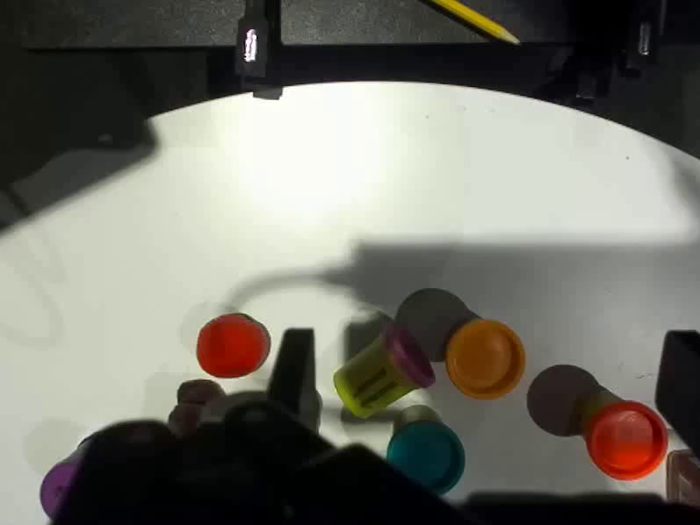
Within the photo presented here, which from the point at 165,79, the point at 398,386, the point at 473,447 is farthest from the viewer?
the point at 165,79

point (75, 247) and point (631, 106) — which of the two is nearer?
point (75, 247)

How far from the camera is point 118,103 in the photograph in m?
1.22

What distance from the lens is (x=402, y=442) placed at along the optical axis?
0.42 metres

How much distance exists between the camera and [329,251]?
1.496 feet

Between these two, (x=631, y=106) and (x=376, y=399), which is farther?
(x=631, y=106)

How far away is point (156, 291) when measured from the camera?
463 mm

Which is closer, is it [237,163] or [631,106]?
[237,163]

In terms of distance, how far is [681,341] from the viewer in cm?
14.8

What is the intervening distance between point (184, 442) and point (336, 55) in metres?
0.38

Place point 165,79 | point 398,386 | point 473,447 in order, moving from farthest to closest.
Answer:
1. point 165,79
2. point 473,447
3. point 398,386

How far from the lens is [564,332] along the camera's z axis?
459 mm

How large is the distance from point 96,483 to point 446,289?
37.6cm

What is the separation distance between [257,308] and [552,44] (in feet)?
0.90

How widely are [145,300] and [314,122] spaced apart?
0.573ft

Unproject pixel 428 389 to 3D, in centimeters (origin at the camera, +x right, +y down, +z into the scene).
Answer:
(5.7, 9.2, 46.7)

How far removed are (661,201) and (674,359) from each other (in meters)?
0.33

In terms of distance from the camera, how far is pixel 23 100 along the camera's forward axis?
1.22 m

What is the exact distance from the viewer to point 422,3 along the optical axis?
43.4 cm

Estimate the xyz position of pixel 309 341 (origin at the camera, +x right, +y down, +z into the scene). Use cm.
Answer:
(-0.9, 1.8, 14.6)

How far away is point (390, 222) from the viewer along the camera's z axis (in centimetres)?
45.2

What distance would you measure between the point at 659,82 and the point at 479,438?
1049mm

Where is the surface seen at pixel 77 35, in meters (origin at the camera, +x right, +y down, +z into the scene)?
(-0.182, -0.152, 0.438)
